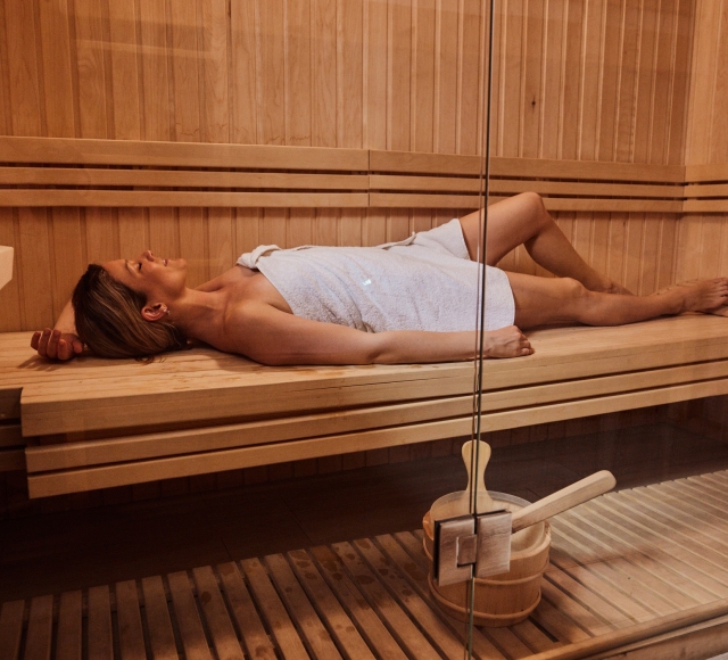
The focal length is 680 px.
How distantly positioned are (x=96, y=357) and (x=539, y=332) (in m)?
0.76

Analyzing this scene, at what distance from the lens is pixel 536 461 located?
1.19 m

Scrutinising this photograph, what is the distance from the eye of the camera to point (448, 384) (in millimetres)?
1129

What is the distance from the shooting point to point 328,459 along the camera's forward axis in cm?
116

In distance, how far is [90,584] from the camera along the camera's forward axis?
102 centimetres

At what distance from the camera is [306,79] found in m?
1.11

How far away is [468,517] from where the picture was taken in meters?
1.07

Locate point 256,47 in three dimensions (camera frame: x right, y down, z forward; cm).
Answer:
(-17, -44, 106)

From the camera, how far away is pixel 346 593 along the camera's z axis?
112cm

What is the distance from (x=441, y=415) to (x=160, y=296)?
485 mm

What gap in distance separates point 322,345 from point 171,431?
29cm

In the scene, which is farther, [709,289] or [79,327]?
[709,289]

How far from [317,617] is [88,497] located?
1.31 ft

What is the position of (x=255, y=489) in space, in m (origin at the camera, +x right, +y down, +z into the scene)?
(-0.18, 0.27, 1.14)

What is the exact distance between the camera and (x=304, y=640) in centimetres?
105

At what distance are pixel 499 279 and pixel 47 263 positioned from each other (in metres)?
0.68

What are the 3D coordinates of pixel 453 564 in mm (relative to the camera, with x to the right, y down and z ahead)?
(139, 366, 1065)

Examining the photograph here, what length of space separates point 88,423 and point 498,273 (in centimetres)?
68

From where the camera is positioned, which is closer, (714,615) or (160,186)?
(160,186)

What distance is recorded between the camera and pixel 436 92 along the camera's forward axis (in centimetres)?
111

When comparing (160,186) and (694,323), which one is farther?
(694,323)
